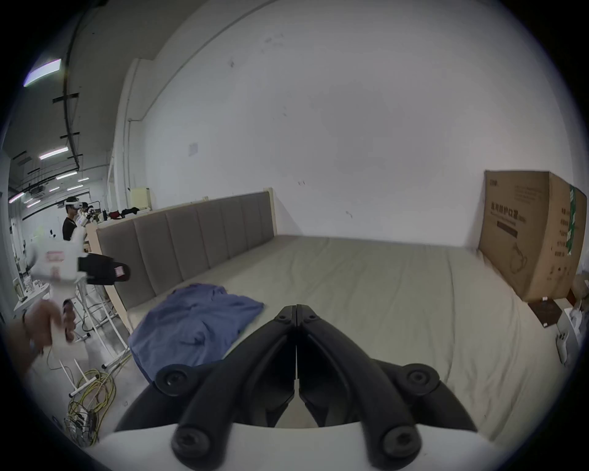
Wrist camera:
pixel [288, 129] distance from viewpoint ... 1115mm.
pixel [211, 227] z-depth ... 855mm.
distance between pixel [265, 168] and pixel [218, 292] ... 1020mm.
depth at pixel [265, 168] ... 1301mm.
